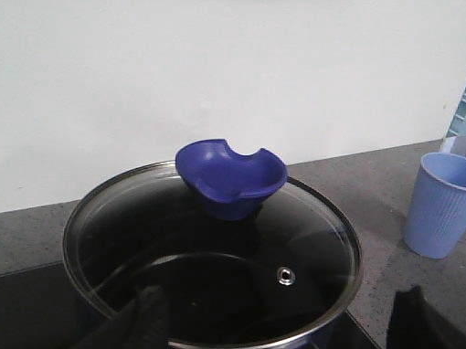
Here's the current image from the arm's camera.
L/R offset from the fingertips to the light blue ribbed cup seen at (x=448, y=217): 18.3 centimeters right.
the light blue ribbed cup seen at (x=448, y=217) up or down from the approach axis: Down.
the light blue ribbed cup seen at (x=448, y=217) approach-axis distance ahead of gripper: 34.8 centimeters.
